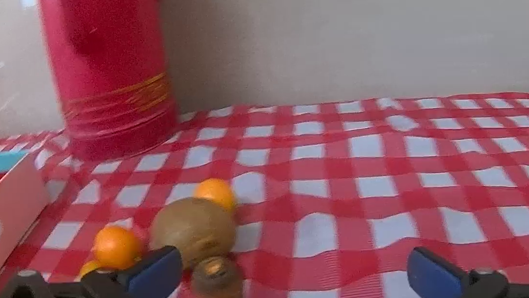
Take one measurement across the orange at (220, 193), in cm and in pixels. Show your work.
Actual size ≈ 3.2 cm
Endpoints: (198, 184), (235, 200)
Apparent size = √((235 − 198)² + (200 − 184)²) = 40 px
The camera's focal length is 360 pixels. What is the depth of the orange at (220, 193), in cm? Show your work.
Depth = focal length × actual size / apparent size = 360 × 3.2 / 40 = 28.8 cm
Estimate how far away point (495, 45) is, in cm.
47.2
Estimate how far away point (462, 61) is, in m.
0.486
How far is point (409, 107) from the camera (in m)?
0.461
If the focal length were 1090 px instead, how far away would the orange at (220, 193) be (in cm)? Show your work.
Depth = focal length × actual size / apparent size = 1090 × 3.2 / 40 = 87.2 cm
